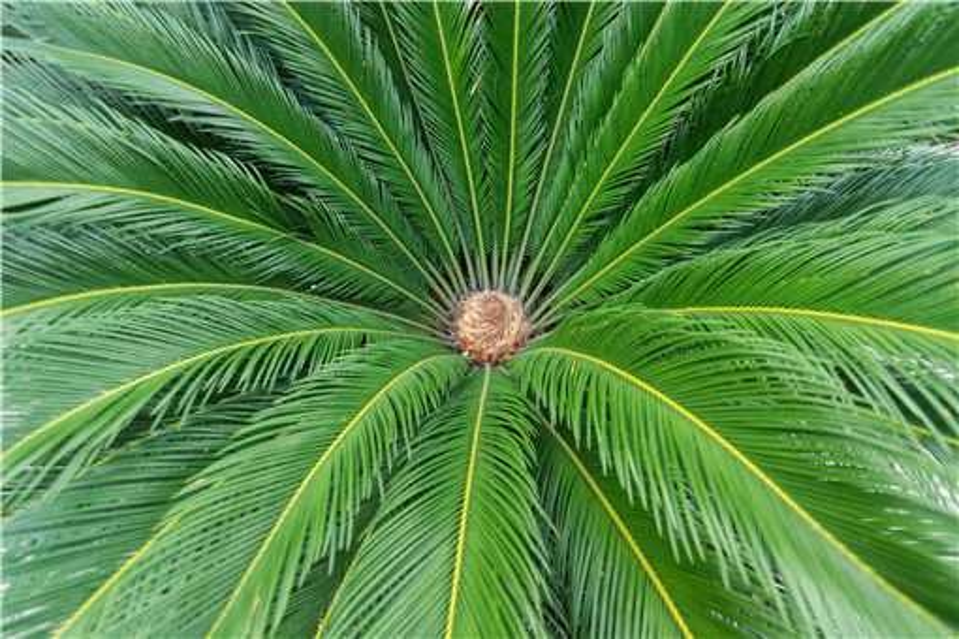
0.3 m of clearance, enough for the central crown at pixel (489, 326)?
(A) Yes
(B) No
A
